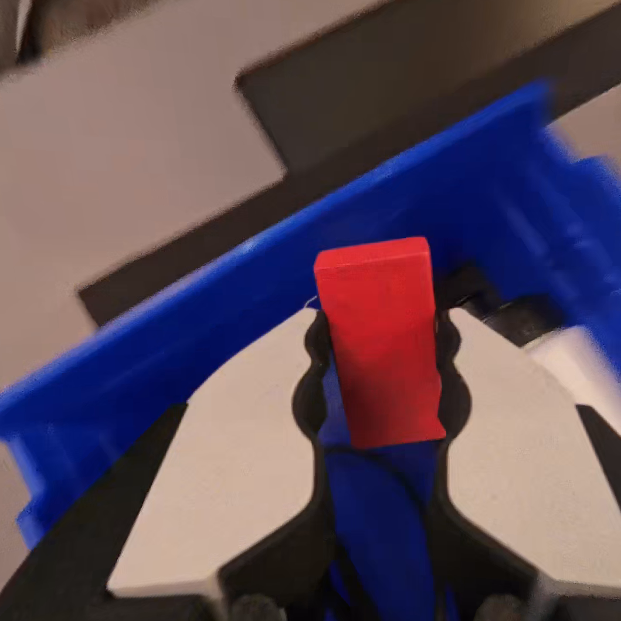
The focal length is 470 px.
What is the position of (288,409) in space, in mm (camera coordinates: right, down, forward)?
(-3, 20, 91)

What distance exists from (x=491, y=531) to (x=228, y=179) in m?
0.254

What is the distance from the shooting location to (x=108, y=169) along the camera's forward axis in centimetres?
29.4

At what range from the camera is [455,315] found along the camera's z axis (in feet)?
0.381

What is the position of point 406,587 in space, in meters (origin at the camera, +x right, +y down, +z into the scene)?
(0.046, 0.133, 0.208)

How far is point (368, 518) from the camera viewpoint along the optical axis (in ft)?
0.719

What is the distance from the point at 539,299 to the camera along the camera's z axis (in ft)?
0.574

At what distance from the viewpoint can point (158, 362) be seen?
0.591 ft

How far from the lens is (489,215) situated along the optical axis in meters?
0.212

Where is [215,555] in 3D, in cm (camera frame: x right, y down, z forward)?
(-1.3, 3.4, 6.5)

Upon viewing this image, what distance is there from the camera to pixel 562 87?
0.276 meters

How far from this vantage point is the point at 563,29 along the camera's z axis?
0.286 metres

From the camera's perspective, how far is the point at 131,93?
1.006ft
